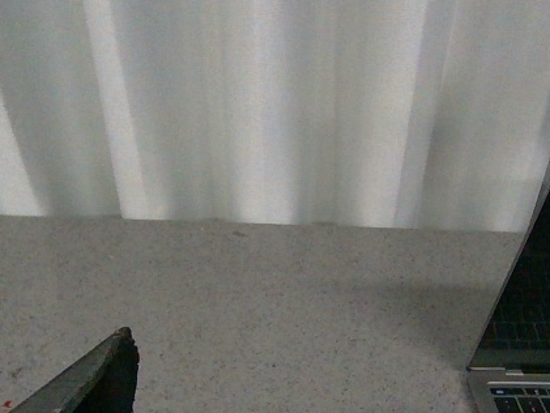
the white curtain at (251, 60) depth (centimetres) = 53.9
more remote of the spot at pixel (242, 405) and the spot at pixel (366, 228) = spot at pixel (366, 228)
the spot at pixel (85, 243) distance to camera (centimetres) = 59.7
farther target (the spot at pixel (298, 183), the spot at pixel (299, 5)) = spot at pixel (298, 183)
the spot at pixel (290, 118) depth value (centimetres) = 57.5
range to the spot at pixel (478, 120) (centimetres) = 58.7
